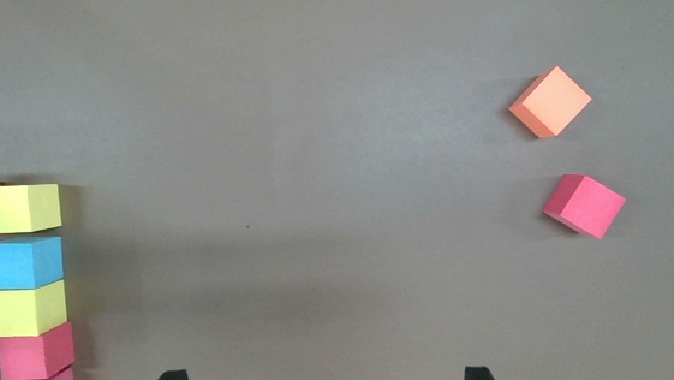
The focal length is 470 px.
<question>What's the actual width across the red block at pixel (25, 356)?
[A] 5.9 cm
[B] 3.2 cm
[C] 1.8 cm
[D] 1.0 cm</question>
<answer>A</answer>
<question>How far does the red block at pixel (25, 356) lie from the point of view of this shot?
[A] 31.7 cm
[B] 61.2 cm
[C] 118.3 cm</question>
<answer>B</answer>
